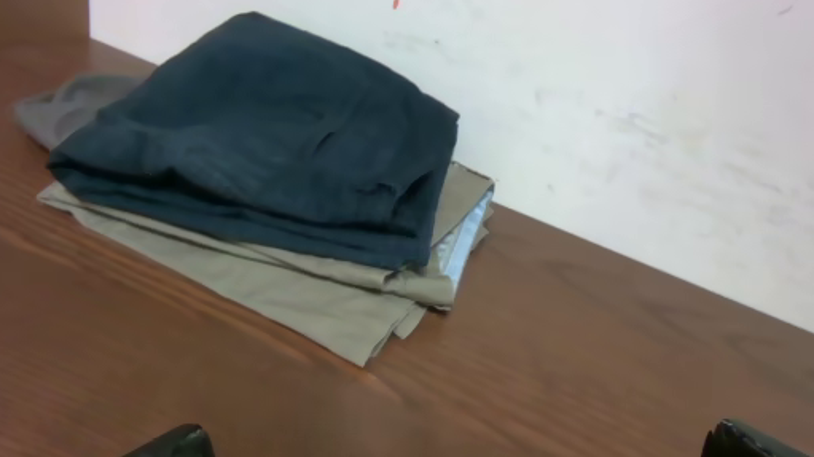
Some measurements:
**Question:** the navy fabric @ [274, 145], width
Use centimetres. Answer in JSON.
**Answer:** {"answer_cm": 24.9}

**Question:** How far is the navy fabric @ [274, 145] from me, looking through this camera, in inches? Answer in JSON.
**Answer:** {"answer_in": 16.1}

